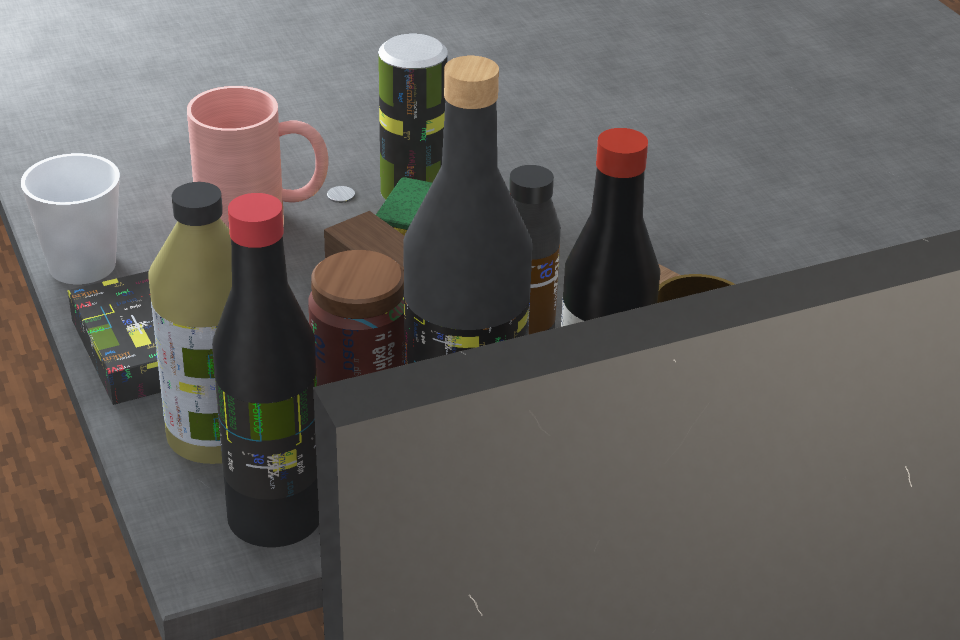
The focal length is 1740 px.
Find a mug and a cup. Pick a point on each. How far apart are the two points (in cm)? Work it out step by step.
Mug: at (246, 147), depth ≈ 129.4 cm
Cup: at (76, 225), depth ≈ 126.1 cm
Offset across the image ≈ 13.3 cm
Depth offset = 129.4 − 126.1 = 3.3 cm
Distance = √(offset across the image² + depth offset²) = √(13.3² + 3.3²) = 13.7 cm
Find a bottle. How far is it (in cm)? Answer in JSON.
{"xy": [191, 318], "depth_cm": 107.0}
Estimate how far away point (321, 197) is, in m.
1.405
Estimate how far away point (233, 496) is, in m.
1.066
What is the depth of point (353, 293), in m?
1.065
